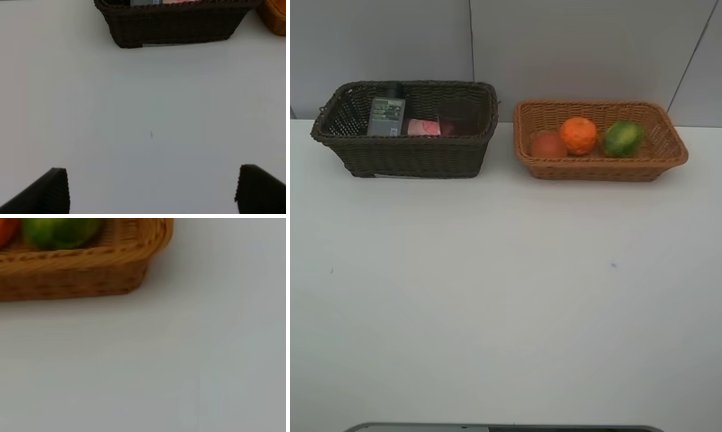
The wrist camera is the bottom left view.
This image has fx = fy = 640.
Input: If you measured from the camera, would the point at (x=168, y=320) or the point at (x=212, y=422) be closer? Answer in a sentence.
Output: Weighing the point at (x=168, y=320) against the point at (x=212, y=422) for camera distance, the nearer is the point at (x=212, y=422).
Input: The point at (x=82, y=339) — depth? Answer in a sentence.
Output: The point at (x=82, y=339) is at a depth of 20.2 inches.
Input: i need the depth for the point at (x=189, y=397)
Answer in a sentence.
Output: The range from the camera to the point at (x=189, y=397) is 18.3 inches.
